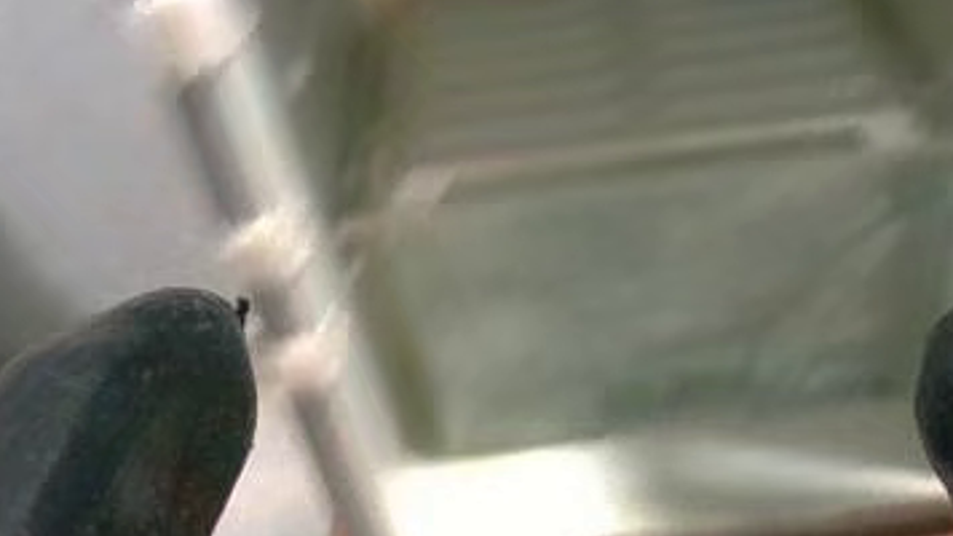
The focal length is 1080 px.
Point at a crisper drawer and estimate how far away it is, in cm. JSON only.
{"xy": [635, 296], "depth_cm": 70.5}
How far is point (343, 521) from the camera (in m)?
0.689
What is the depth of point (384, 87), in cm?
73.1
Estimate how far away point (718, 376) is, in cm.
76.4
